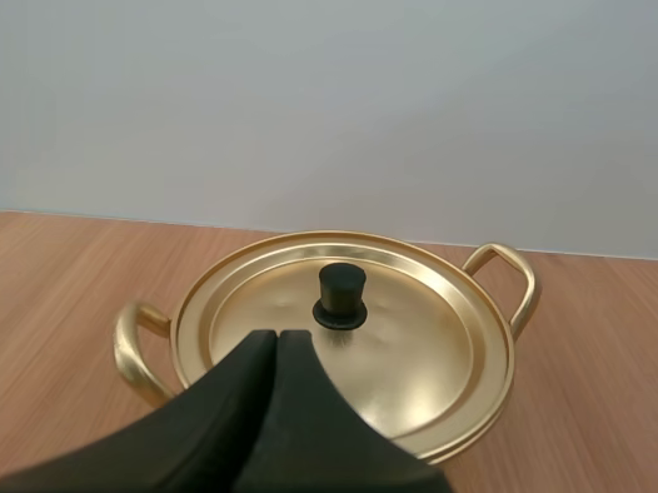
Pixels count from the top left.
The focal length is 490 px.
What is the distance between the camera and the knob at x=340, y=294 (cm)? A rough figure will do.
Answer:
21 cm or so.
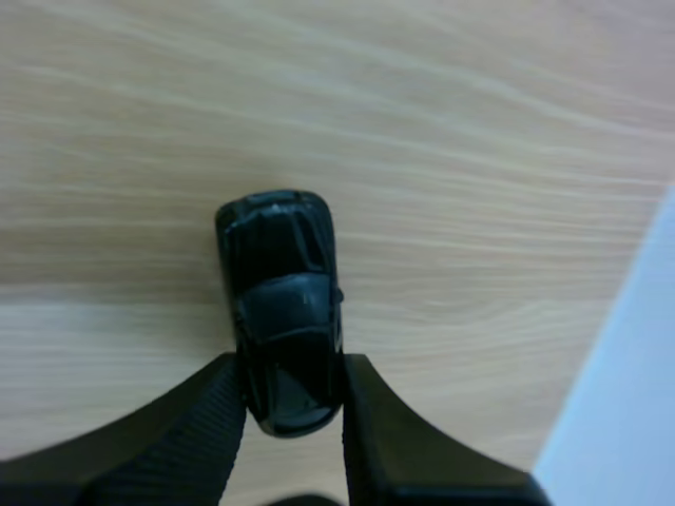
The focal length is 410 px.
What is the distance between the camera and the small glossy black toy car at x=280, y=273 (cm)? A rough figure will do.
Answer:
10 cm or so.
